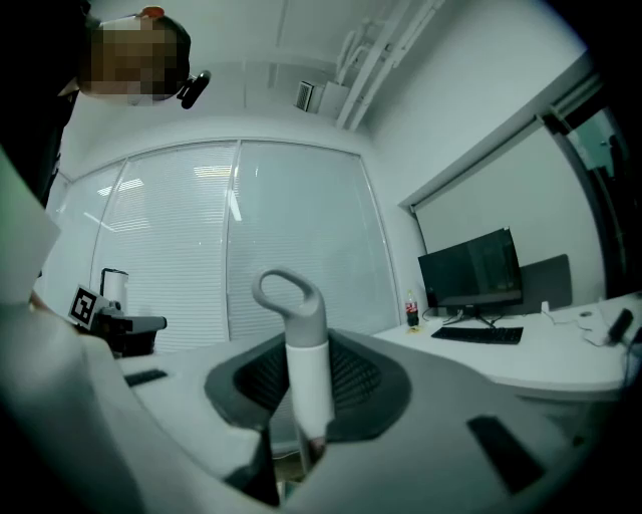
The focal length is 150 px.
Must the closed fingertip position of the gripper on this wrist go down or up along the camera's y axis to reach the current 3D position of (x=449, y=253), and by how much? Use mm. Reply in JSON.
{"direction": "up", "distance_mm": 69}

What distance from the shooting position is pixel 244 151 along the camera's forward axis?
1.008 m

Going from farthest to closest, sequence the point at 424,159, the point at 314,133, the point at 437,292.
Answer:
the point at 314,133 → the point at 424,159 → the point at 437,292

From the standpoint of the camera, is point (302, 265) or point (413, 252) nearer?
point (302, 265)

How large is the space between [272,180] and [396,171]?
44.77 inches

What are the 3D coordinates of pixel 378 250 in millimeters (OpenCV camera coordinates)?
(480, -44, 1111)

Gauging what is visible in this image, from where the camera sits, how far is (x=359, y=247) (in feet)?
3.502

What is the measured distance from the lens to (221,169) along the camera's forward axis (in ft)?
2.996

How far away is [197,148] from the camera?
35.30 inches

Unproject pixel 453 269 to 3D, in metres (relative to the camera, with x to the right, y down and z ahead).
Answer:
(0.800, 0.077, 0.700)

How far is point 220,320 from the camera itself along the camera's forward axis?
27.66 inches

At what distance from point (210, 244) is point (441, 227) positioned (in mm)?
1666

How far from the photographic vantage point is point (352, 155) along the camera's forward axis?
1.323 metres

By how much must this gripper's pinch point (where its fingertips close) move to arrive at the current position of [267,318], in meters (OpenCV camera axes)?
(-0.263, 0.294, 0.680)

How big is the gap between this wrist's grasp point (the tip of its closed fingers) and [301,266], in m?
0.814

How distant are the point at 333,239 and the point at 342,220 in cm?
17.7

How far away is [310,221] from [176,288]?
928 millimetres

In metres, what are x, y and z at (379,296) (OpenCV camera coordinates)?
(0.455, 0.290, 1.018)

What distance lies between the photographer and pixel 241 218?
2.888ft

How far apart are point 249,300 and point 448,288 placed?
1.178 m

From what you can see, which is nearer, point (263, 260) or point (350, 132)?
point (263, 260)

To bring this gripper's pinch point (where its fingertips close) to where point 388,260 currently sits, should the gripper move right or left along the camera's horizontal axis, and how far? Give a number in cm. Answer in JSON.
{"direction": "right", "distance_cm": 57.2}

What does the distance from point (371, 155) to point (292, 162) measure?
89.9 cm

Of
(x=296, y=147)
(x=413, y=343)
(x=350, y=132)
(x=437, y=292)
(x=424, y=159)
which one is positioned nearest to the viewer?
(x=413, y=343)

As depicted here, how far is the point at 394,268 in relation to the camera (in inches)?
42.86

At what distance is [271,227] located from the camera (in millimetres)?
923
